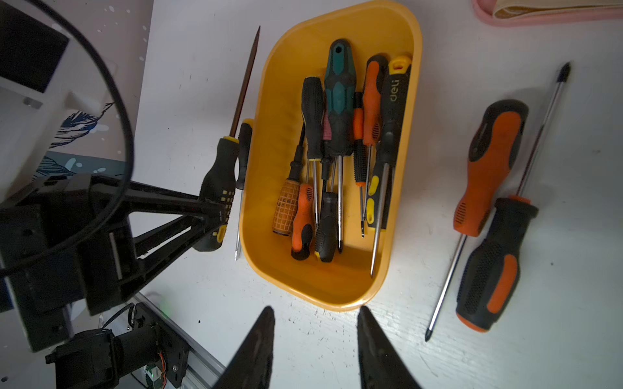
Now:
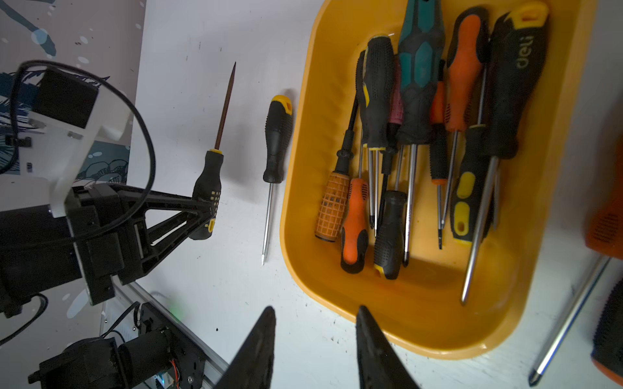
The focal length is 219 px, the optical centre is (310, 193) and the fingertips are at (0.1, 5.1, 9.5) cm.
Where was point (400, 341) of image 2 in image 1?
[327, 305]
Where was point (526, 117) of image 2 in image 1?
[401, 135]
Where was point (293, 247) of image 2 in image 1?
[252, 241]
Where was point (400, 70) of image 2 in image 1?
[326, 100]
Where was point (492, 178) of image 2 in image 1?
[385, 179]
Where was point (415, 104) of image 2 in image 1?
[337, 126]
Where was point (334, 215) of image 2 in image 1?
[286, 213]
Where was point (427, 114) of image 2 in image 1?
[346, 133]
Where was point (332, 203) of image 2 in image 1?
[284, 204]
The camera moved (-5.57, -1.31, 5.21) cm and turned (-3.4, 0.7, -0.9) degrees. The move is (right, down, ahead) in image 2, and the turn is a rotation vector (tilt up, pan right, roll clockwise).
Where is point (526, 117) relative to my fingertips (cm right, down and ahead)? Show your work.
In image 1: (401, 135)
Lens distortion: small
Without the rotation = (401, 135) rotated by (3.4, -0.7, 0.9) degrees = (400, 123)
Parallax in x = 400 - 526 = -126 px
Pixels from centre = 400 - 310 = 90 px
Depth = (focal length × move right - pixels from centre × move ahead) / parallax = (219 × (-5.57) - 90 × 5.21) / (-126) = (-1219.83 - 468.9) / (-126) = -1688.73 / (-126) = 13.4 cm
Right of the camera ≈ 13.3 cm
Down from the camera ≈ -4.3 cm
From the fingertips = (right, down, depth) - fingertips = (13.3, -4.3, 13.4) - (0.1, 5.1, 9.5) = (13.2, -9.4, 3.9) cm
Would closing now pinch that exact spot? no
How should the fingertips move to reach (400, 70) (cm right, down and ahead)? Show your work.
In image 1: (326, 100)
Lens distortion: small
Without the rotation = (326, 100) rotated by (3.4, -0.7, 0.9) degrees = (325, 85)
Parallax in x = 325 - 400 = -75 px
Pixels from centre = 325 - 310 = 15 px
Depth = (focal length × move right - pixels from centre × move ahead) / parallax = (219 × (-5.57) - 15 × 5.21) / (-75) = (-1219.83 - 78.15) / (-75) = -1297.98 / (-75) = 17.3 cm
Right of the camera ≈ 7.1 cm
Down from the camera ≈ -9.1 cm
From the fingertips = (right, down, depth) - fingertips = (7.1, -9.1, 17.3) - (0.1, 5.1, 9.5) = (7.0, -14.2, 7.8) cm
Would closing now pinch that exact spot? no
